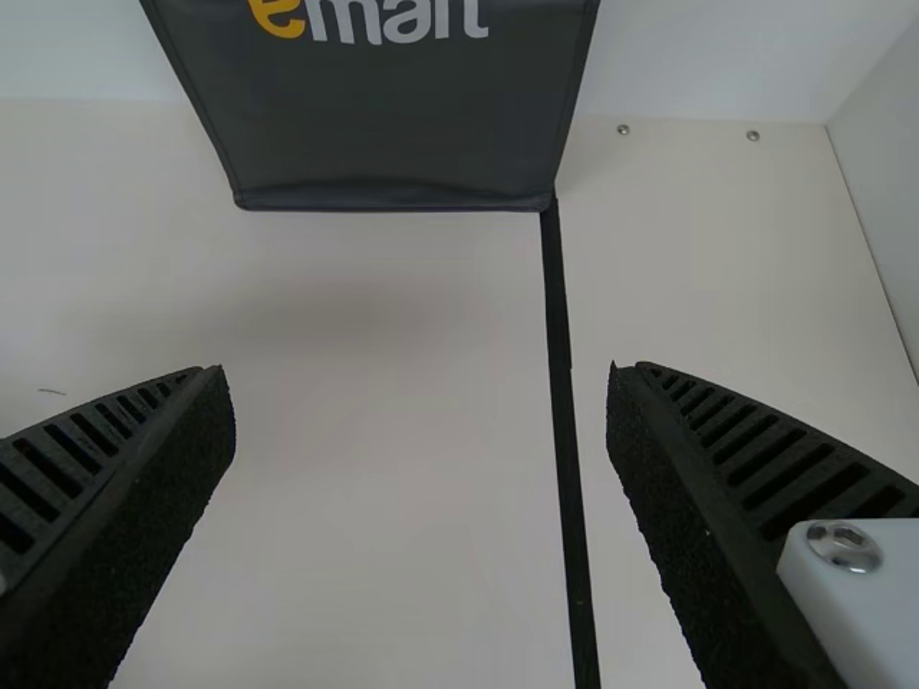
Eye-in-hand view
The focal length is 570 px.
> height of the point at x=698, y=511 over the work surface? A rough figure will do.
35 cm.
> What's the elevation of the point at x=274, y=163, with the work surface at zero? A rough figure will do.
6 cm.
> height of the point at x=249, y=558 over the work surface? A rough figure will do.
0 cm.
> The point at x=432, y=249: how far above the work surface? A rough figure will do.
0 cm.
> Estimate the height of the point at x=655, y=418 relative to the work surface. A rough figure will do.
34 cm.
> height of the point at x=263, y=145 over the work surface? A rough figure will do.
8 cm.
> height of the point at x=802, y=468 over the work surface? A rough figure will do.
35 cm.
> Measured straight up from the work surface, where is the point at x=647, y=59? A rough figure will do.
7 cm.
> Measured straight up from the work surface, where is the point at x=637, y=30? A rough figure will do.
10 cm.
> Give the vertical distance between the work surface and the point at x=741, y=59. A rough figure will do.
7 cm.
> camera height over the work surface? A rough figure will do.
43 cm.
